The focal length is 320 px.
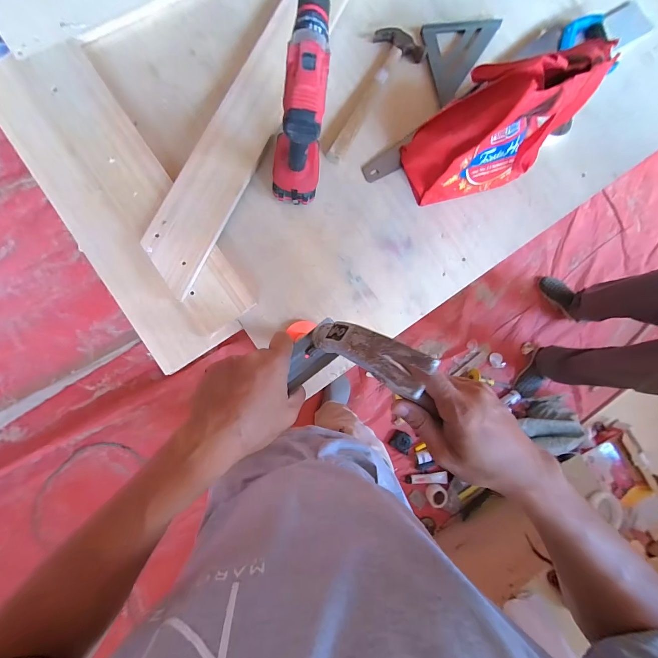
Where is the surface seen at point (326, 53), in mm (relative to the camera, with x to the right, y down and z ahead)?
(-3, -337, 388)

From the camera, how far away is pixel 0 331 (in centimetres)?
118.3

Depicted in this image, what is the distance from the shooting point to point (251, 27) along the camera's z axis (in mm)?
604

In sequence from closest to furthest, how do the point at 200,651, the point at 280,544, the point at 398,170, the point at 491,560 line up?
the point at 200,651 → the point at 280,544 → the point at 398,170 → the point at 491,560

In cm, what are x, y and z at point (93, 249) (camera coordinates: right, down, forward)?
(-38.7, -13.1, 52.1)

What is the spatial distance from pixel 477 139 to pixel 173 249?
0.488m

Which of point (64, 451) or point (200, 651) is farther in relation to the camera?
point (64, 451)

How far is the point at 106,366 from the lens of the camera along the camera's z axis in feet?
4.024

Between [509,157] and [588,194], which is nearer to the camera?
[509,157]

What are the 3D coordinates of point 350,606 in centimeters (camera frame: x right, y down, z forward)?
(1.4, 18.7, 21.3)

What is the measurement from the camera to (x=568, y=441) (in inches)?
49.62

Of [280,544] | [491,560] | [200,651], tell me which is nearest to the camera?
[200,651]

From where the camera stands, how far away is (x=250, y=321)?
0.556m

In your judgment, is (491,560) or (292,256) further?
(491,560)

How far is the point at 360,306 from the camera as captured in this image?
1.920ft

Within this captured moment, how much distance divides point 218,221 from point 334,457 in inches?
17.36

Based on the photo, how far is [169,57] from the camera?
57.4 cm

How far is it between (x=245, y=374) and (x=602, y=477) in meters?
1.827

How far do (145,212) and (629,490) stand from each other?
2.022m

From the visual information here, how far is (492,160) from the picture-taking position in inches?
21.01

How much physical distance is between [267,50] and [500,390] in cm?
141.9

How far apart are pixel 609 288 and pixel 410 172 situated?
1191mm

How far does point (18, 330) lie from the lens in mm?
1202
